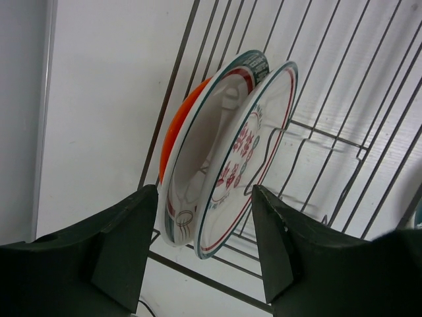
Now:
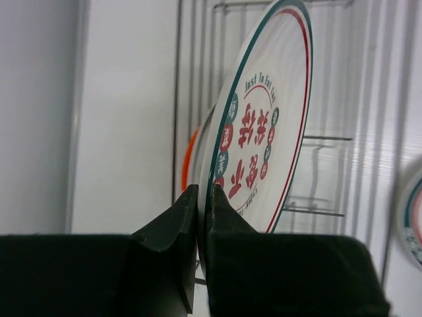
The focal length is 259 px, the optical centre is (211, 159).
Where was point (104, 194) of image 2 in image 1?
[79, 156]
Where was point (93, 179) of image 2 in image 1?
[67, 138]
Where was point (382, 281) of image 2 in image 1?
on the gripper
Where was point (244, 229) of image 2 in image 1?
on the gripper
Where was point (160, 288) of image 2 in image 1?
on the gripper
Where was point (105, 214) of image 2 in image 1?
[80, 179]
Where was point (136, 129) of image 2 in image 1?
[120, 82]
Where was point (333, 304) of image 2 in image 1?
on the gripper
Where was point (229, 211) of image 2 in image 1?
on the gripper
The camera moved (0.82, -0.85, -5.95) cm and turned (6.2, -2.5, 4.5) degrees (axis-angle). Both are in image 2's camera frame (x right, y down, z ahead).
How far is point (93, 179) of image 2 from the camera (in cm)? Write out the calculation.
Same point in image 1: (67, 138)
Lens distortion: small
With the camera's turn undone = (67, 138) rotated by (-6.2, 2.5, -4.5) degrees = (81, 177)
Shift in x = 81 − 93 = -12 px
Pixels from centre = 81 − 211 = -130 px
Depth = (focal length × move right − pixels from centre × move ahead) / shift = (259 × 0.82 − (-130) × (-5.95)) / (-12) = (212.38 − 773.5) / (-12) = -561.12 / (-12) = 46.8 cm
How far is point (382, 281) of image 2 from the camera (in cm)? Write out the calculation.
Same point in image 1: it moves with the camera, so can't triangulate
Depth ≈ 3.1 cm
